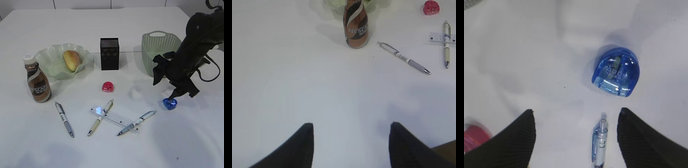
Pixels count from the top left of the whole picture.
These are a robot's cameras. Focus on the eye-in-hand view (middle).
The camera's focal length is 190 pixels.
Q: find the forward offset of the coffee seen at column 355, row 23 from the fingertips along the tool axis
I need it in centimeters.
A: 33.4
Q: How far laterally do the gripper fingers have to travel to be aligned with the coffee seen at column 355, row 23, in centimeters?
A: right: 1.3
